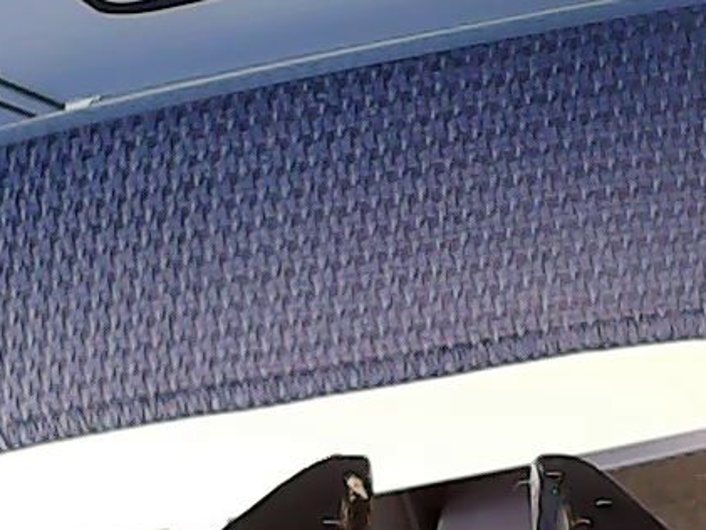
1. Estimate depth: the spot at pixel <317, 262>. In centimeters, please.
34.5 centimeters
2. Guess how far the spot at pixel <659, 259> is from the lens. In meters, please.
0.337 meters
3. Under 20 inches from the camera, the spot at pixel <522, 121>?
Yes
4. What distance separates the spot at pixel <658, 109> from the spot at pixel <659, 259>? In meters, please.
0.046 meters
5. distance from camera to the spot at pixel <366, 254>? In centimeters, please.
34.4 centimeters
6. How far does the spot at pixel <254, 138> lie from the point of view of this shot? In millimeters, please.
345 millimeters
